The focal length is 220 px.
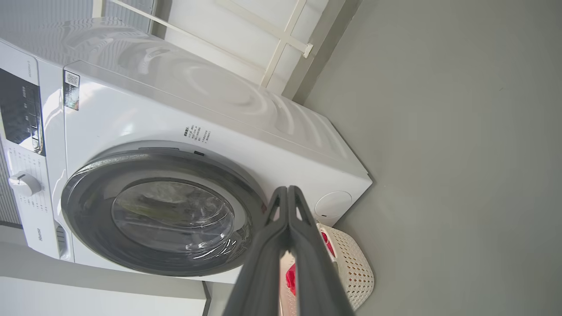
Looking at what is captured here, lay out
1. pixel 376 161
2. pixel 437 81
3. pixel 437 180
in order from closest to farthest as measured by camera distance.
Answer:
pixel 437 180, pixel 437 81, pixel 376 161

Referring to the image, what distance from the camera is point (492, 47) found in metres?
0.384

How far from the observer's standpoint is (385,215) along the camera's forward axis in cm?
49.8

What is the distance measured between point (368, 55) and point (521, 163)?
0.571 meters

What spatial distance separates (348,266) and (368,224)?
12.5 cm

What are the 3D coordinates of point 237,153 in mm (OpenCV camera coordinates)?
(-86, -4, 436)

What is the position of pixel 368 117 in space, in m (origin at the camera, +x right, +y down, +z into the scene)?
(0.267, -0.115, 0.656)

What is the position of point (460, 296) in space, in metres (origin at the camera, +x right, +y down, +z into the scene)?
(0.282, 0.223, 0.322)

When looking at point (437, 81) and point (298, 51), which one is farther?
point (298, 51)

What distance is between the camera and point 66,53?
349mm

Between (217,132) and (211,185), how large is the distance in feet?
0.375

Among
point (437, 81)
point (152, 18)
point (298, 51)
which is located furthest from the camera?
point (298, 51)

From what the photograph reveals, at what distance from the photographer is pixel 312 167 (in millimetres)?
482

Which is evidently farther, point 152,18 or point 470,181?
point 152,18

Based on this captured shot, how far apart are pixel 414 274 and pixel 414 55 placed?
0.522m

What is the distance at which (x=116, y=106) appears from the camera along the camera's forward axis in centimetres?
36.0

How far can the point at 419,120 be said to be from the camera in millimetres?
490

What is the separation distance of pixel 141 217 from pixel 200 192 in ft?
0.564

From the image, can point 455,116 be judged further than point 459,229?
Yes

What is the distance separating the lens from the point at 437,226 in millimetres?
387

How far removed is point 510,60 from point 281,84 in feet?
3.083

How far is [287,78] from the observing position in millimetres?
1164

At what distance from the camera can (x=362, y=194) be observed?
579mm
